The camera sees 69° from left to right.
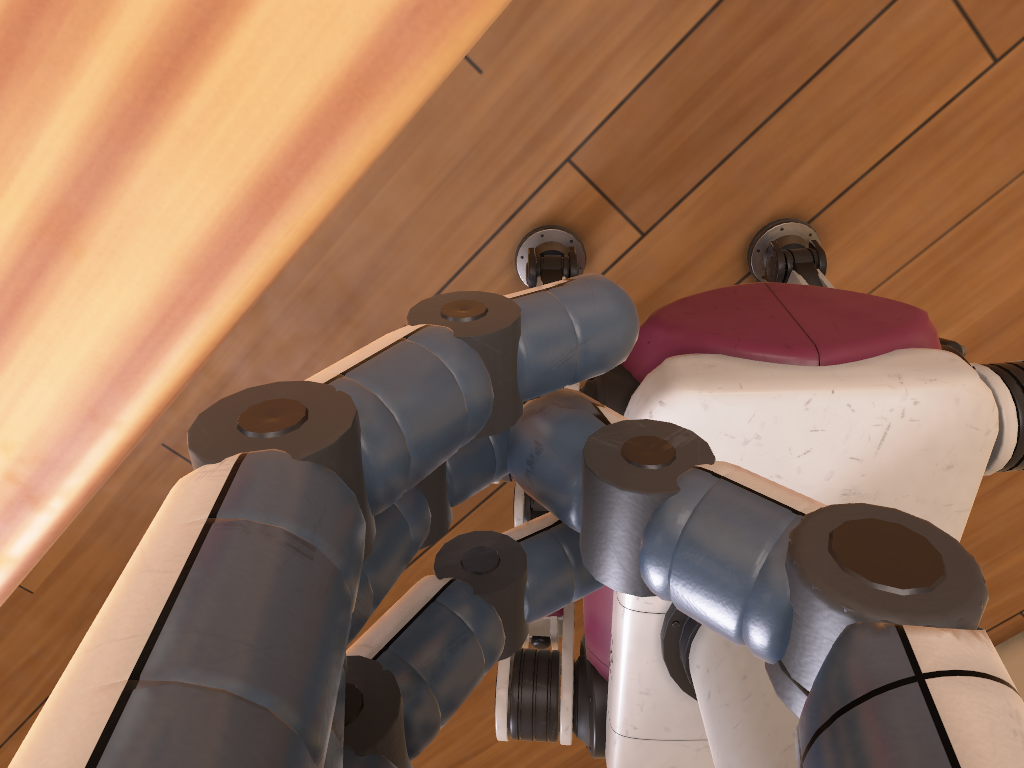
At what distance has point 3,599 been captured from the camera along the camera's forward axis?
0.377 metres

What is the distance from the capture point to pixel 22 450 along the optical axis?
32.1 cm

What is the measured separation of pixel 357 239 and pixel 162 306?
75.4 centimetres

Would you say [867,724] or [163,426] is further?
[163,426]

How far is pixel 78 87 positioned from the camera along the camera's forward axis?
0.249 meters

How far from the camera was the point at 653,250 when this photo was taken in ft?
3.379

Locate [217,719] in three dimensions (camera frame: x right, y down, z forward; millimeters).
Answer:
(-19, 21, 48)

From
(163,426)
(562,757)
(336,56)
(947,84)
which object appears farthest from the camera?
(562,757)

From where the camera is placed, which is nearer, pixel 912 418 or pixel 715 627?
pixel 715 627

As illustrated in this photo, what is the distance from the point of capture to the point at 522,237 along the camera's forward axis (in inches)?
40.15

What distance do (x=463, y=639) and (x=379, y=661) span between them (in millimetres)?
13

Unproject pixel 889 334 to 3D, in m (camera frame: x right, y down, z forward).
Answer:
(0.273, -0.036, 0.538)

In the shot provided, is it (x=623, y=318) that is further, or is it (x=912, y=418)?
(x=912, y=418)

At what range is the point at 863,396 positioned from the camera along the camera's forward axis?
0.499m

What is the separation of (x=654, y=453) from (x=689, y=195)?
0.947 m

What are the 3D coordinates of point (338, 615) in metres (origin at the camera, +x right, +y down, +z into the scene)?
(-0.015, 0.020, 0.063)

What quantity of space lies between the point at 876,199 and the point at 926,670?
1063 millimetres

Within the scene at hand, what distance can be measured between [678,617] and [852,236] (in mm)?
673

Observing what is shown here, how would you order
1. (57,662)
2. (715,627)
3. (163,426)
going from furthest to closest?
(57,662) > (163,426) > (715,627)

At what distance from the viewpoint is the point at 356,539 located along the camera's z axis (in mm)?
72

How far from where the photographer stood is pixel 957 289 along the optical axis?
1061 millimetres

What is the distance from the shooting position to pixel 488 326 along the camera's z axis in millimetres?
99

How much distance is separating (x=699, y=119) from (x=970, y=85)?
336mm
